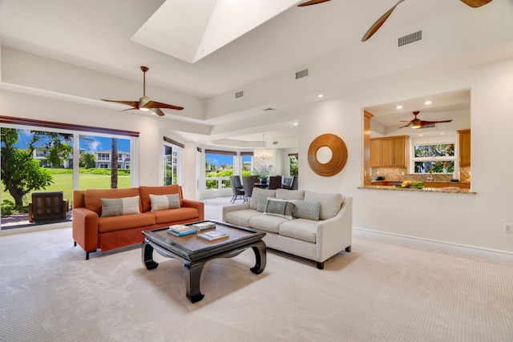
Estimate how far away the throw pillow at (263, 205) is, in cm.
398.1
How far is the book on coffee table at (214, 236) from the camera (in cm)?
259.8
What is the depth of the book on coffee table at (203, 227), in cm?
299.4
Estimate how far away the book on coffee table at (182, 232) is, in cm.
275.2
